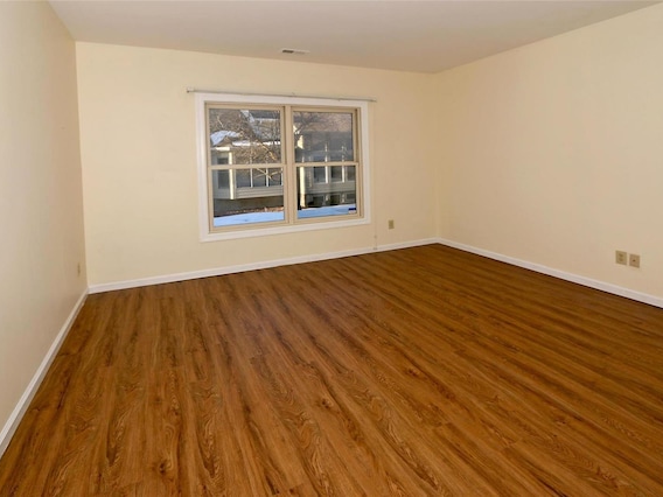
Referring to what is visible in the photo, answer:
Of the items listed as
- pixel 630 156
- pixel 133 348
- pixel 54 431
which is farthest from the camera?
pixel 630 156

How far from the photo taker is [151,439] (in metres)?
1.91

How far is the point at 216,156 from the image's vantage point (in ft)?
15.5

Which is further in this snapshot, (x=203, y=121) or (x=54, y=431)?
(x=203, y=121)

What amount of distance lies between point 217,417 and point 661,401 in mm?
2195

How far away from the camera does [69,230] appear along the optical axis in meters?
3.44

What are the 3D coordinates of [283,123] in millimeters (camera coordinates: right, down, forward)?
(-570, -1476, 5013)

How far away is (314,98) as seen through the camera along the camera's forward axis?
16.5 ft

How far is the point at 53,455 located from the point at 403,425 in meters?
1.53

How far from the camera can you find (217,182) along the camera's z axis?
4755 millimetres

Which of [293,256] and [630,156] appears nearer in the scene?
[630,156]

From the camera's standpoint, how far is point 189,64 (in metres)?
4.35

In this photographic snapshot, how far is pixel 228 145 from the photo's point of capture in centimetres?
476

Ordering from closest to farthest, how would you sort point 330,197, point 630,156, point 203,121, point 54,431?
point 54,431, point 630,156, point 203,121, point 330,197

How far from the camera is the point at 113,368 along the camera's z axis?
261cm

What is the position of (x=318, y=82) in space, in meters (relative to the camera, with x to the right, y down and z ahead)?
(-0.16, -1.96, 5.02)

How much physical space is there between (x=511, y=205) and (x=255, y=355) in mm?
3489

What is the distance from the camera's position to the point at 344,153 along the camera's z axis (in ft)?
18.1

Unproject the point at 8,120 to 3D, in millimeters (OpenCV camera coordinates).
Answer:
(-1648, -653, 2169)

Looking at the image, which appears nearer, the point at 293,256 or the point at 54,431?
the point at 54,431

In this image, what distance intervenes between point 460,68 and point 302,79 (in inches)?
79.0

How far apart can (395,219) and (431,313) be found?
253 cm

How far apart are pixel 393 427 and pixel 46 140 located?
111 inches
